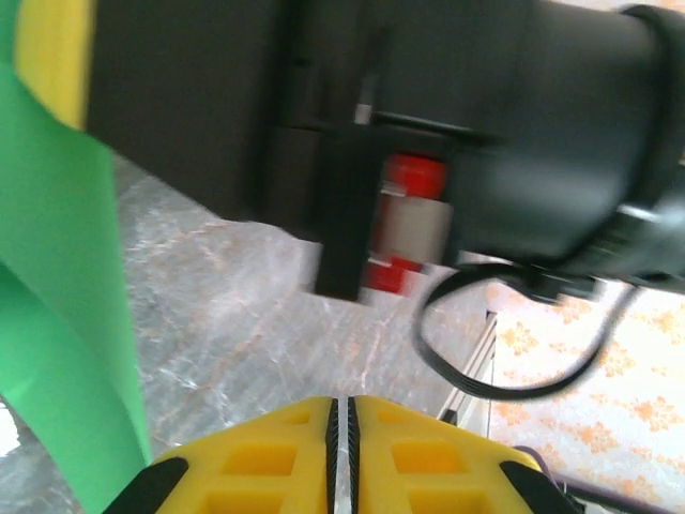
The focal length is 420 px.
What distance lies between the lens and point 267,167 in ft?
0.269

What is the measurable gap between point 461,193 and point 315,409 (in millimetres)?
49

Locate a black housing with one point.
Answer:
(429,129)

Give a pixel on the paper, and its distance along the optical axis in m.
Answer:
(64, 280), 0.110 m

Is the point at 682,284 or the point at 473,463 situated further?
the point at 682,284

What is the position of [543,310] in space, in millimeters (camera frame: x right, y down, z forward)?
(298, 75, 606)

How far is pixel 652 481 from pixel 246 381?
718 mm

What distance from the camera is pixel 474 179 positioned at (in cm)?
6.0

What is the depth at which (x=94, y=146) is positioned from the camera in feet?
0.365

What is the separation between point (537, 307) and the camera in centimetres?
61.0

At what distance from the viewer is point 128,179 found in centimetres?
12.5

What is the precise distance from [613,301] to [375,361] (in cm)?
42.7

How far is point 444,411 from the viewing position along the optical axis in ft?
1.563

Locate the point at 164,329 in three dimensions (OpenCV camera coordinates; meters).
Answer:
(-0.059, 0.024, 0.143)

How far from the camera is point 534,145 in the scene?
74mm

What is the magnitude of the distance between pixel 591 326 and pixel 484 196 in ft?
1.985

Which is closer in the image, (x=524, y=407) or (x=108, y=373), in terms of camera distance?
(x=108, y=373)

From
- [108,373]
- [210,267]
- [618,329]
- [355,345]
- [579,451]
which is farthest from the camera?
[579,451]

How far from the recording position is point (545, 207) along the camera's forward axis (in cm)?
7.9
